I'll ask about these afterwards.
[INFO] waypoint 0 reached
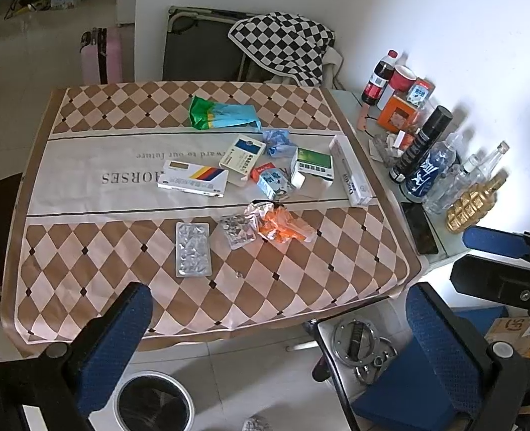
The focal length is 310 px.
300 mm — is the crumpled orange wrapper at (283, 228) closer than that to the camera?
no
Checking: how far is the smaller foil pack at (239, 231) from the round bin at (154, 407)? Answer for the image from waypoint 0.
Close to 771 mm.
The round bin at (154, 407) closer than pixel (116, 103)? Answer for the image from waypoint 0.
no
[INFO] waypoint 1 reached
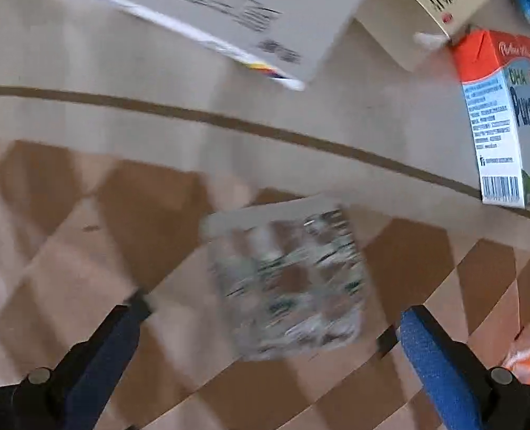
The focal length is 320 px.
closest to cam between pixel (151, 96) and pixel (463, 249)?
Pretty sure it's pixel (151, 96).
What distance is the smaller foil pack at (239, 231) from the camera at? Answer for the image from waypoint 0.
583 mm from the camera.
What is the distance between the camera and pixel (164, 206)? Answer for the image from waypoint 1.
Approximately 174 mm.
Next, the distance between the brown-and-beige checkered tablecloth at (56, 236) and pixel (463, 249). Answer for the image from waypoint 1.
My estimate is 283 mm.
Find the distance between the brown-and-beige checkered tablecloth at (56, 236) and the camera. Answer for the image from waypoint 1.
It's roughly 162 mm from the lens.
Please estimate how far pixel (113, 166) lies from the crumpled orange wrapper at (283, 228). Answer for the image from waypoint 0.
Estimated: 378 mm.
